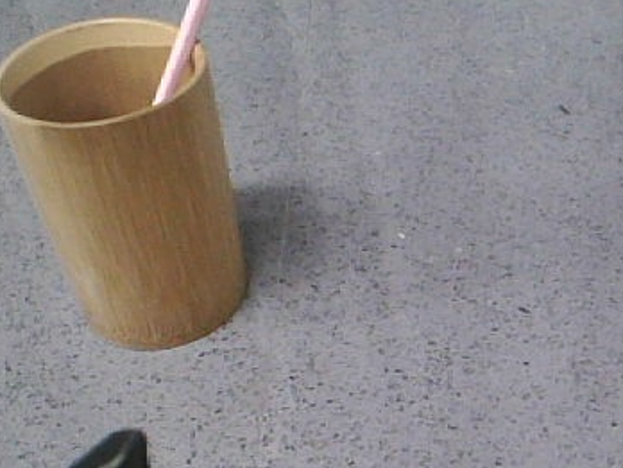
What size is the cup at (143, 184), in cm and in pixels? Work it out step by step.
Physical size: about 14.6 cm
Edges: (77, 24), (205, 334)
Size in the image = sqrt((205 - 77)^2 + (334 - 24)^2) = 335 px
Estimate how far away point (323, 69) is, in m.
0.587
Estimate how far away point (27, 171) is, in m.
0.346
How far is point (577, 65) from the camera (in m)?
0.591
